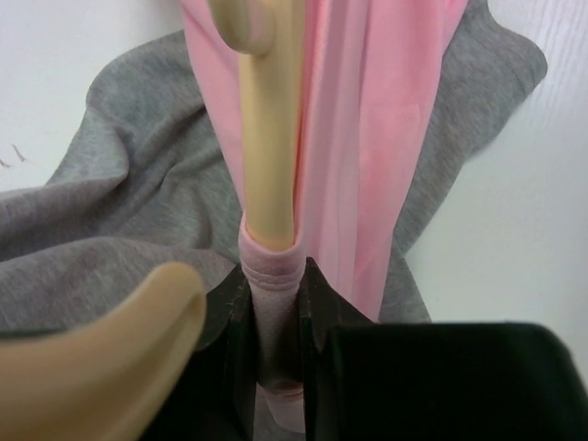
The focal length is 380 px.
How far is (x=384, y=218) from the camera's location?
211 millimetres

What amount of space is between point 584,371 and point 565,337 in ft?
0.090

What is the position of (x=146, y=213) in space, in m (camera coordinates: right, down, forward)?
(-0.101, -0.005, 0.262)

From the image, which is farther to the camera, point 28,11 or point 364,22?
point 28,11

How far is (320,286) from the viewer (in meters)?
0.108

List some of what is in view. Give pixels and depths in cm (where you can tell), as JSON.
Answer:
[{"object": "bare hanger", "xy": [271, 129]}, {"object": "t-shirt", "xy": [110, 207], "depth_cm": 25.7}, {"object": "pink hem", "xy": [272, 276], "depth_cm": 10.0}]

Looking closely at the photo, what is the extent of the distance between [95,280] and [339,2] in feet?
0.599

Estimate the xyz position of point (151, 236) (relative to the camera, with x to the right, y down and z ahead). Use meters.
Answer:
(-0.095, 0.010, 0.255)

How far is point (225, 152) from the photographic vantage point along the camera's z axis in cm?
23.9

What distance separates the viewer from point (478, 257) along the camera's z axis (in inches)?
9.71

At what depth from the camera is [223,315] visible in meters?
0.089

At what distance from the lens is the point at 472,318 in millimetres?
255

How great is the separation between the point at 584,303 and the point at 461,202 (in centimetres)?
10.4

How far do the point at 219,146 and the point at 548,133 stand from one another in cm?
20.3

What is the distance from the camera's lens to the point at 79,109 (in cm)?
26.8

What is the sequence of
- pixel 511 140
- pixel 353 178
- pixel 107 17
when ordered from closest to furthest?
pixel 353 178 → pixel 511 140 → pixel 107 17

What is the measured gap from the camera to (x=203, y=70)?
22.9 cm

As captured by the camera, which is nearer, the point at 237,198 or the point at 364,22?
the point at 364,22
